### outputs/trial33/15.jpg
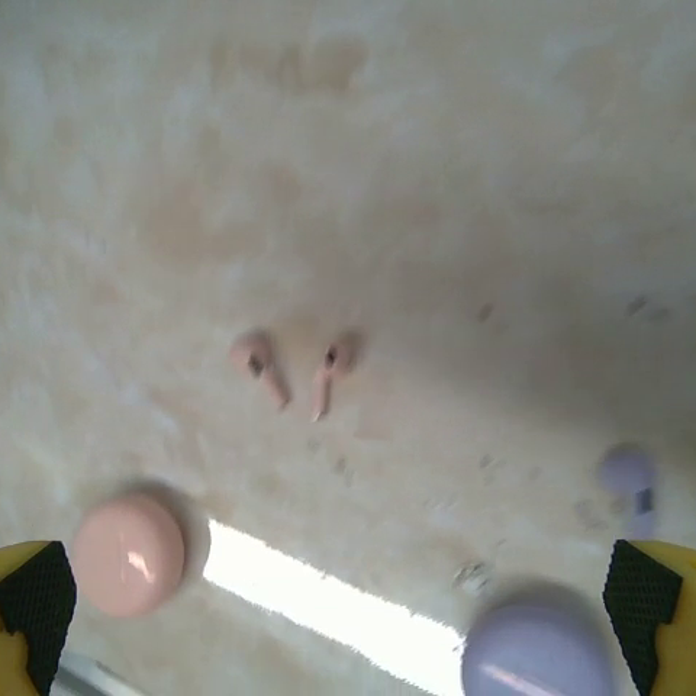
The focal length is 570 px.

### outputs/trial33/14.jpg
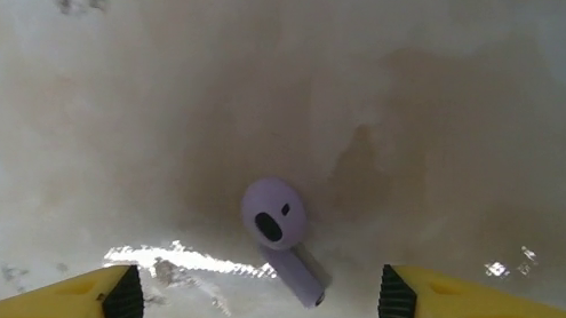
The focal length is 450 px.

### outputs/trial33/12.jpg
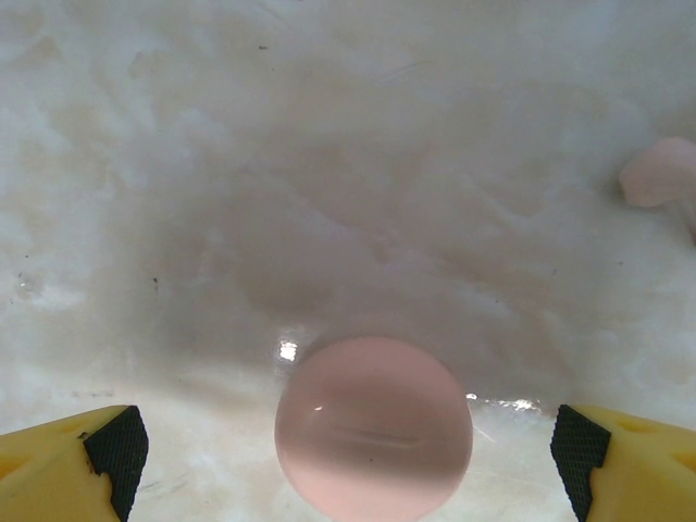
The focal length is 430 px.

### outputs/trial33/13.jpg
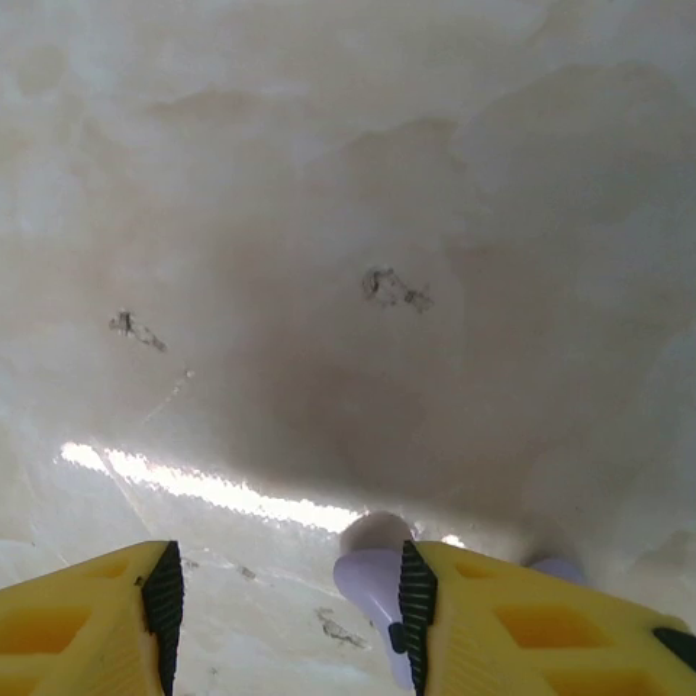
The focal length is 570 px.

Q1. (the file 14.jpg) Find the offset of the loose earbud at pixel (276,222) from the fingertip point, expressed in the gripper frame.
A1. Right by 0.003 m, then up by 0.015 m, then forward by 0.003 m.

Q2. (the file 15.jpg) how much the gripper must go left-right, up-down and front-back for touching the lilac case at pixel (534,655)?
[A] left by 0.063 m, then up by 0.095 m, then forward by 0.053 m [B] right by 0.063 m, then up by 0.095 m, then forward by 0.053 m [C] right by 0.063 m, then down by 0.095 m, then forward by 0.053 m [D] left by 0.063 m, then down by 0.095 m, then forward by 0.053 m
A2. C

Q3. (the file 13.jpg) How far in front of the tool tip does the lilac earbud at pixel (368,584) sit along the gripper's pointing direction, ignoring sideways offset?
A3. 0.011 m.

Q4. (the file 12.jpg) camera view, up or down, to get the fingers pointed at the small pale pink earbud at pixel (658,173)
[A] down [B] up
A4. B

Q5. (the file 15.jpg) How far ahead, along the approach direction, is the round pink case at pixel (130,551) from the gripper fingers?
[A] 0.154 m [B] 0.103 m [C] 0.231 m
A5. B

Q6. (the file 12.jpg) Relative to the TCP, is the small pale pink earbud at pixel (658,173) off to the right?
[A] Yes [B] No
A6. A

